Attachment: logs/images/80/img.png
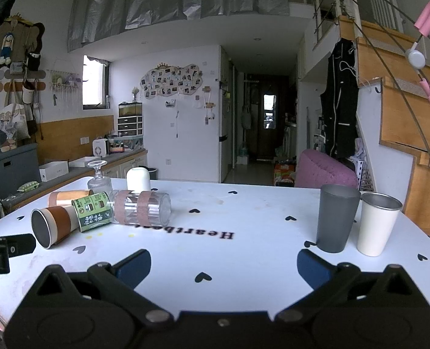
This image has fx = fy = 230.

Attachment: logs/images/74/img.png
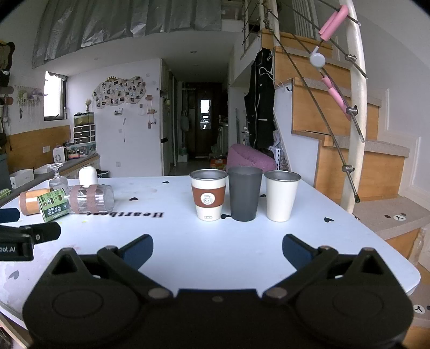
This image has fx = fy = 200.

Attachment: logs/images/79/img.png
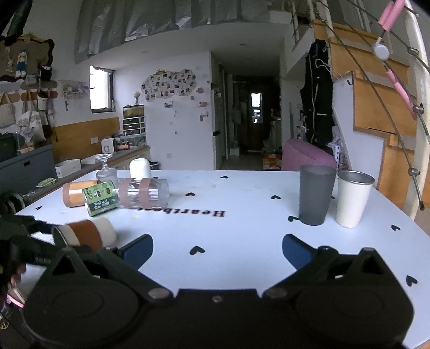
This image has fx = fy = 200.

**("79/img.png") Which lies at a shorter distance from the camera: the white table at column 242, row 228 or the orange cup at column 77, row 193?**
the white table

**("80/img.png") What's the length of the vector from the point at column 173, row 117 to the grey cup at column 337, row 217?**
9.4 feet

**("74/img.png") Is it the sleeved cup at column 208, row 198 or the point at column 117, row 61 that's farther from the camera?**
the point at column 117, row 61

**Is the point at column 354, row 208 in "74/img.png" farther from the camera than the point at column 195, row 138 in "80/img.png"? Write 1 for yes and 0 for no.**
0

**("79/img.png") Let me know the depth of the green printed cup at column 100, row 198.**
1.3 feet

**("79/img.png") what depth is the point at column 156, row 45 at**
6.4 feet

